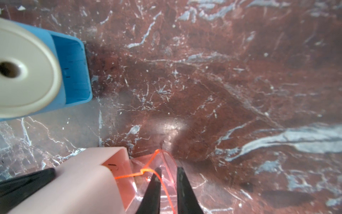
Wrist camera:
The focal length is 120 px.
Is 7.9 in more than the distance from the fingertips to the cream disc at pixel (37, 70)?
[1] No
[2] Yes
2

